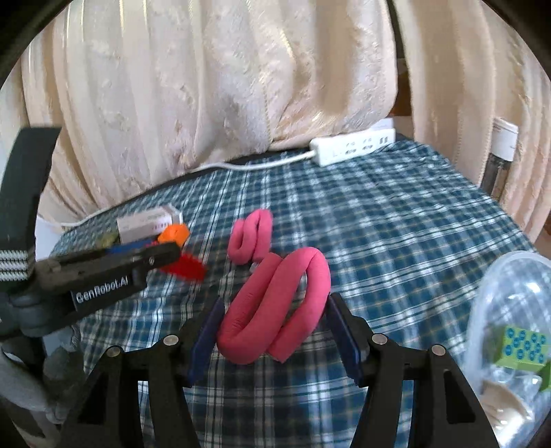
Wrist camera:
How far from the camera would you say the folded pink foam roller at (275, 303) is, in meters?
Roughly 0.104 m

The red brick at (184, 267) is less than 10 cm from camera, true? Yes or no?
No

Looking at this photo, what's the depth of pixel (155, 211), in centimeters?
Roughly 29.8 cm

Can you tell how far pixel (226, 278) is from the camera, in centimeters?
Roughly 20.8 cm

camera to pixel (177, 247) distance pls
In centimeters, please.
Roughly 16.4 cm

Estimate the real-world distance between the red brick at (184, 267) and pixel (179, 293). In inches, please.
Roughly 1.7 in

